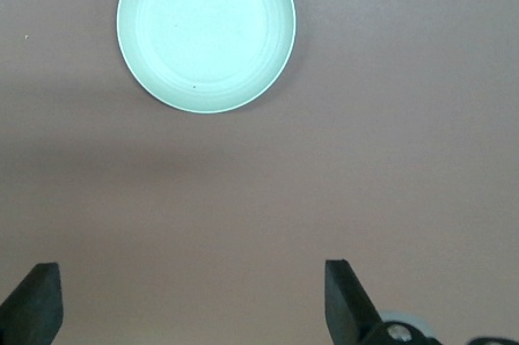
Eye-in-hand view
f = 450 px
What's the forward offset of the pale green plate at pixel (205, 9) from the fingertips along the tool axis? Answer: Along the tool axis, the pale green plate at pixel (205, 9) sits beyond the tool tip by 42.9 centimeters.
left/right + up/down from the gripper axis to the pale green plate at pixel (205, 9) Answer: To center the pale green plate at pixel (205, 9) on the tool axis, the gripper moves 0.7 centimeters left and 13.6 centimeters up.
